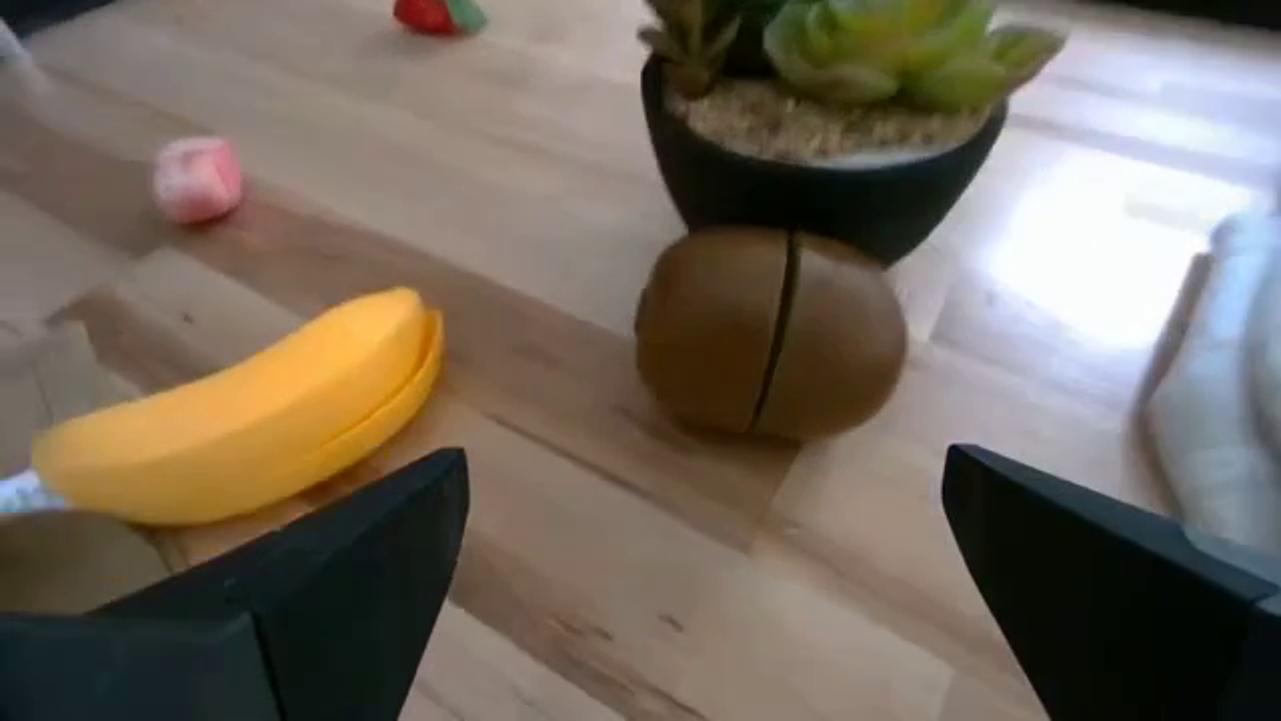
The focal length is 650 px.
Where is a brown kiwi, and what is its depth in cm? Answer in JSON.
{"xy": [771, 329], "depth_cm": 14.3}
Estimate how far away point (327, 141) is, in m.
0.27
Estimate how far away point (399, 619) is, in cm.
8.3
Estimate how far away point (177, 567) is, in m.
0.15
